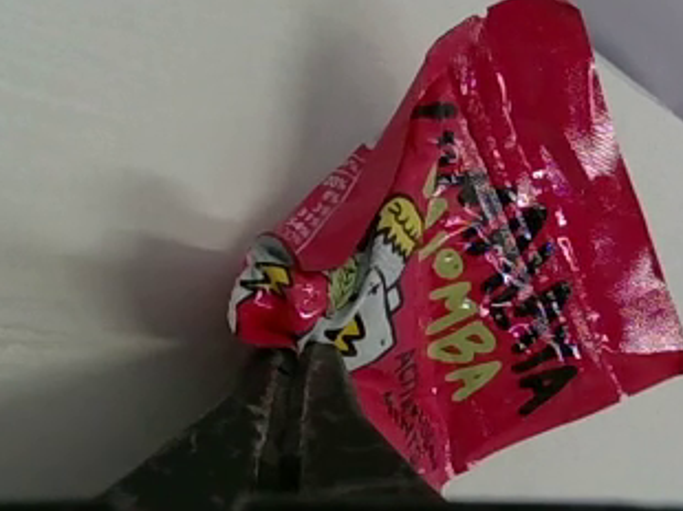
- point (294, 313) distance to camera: 13.6 centimeters
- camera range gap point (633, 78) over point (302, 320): 18.0 centimeters
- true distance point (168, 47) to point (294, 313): 4.9 centimeters
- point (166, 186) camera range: 14.0 centimeters
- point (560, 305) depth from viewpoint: 15.5 centimeters
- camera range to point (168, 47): 14.3 centimeters
